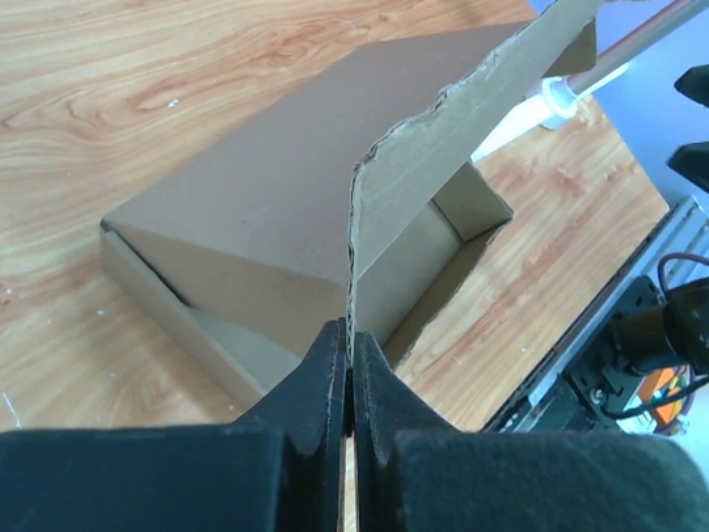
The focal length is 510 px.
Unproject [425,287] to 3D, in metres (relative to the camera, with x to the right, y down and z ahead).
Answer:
(0.061, 0.019, 0.444)

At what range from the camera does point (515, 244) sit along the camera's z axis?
516 millimetres

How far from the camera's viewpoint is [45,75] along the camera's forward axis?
1.146 ft

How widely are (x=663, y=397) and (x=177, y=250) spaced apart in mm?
514

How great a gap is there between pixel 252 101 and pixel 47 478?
42.3 cm

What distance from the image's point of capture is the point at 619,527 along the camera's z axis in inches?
1.20

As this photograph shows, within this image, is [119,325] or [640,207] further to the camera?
[640,207]

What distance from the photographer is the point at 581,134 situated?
0.635m

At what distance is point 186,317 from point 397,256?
201mm

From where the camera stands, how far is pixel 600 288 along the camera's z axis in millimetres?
557

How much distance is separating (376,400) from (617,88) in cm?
76.9

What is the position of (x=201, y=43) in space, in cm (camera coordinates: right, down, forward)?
(-12.6, -18.2, 41.7)

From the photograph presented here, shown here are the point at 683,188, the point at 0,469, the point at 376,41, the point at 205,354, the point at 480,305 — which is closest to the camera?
the point at 0,469

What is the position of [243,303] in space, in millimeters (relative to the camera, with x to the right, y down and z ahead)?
(-53, 18, 245)

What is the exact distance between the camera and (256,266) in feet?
0.725

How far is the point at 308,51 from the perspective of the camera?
0.469 metres

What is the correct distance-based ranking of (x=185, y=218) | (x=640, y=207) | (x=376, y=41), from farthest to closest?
(x=640, y=207)
(x=376, y=41)
(x=185, y=218)

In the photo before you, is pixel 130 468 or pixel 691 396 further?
pixel 691 396

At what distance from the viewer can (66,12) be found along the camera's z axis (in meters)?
0.371

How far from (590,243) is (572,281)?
0.065 m

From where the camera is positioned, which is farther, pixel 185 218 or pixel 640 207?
pixel 640 207

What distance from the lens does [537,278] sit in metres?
0.515

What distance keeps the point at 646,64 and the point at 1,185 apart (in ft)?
2.423
